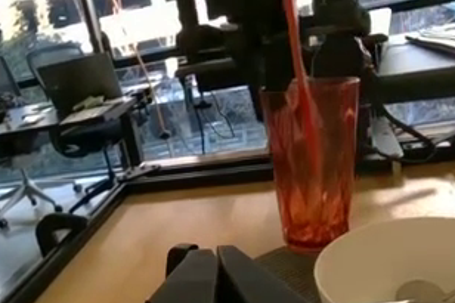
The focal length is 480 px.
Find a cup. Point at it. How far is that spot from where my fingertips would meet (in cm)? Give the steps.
Where the fingertips would meet: pixel (215, 268), depth: about 11.0 cm
Cup: pixel (312, 178), depth: about 46.4 cm
Forward = object depth - fingertip depth = 46.4 - 11.0 = 35.4 cm
Right of the fingertips: about 12.7 cm
Down from the fingertips: about -2.6 cm
Total distance = sqrt(forward^2 + right^2 + down^2) = sqrt(35.4^2 + 12.7^2 + (-2.6)^2) = 37.7 cm
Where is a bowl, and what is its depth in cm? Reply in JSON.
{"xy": [448, 252], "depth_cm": 37.5}
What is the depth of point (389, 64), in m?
1.015
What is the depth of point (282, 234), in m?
0.526
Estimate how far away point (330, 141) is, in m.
0.447
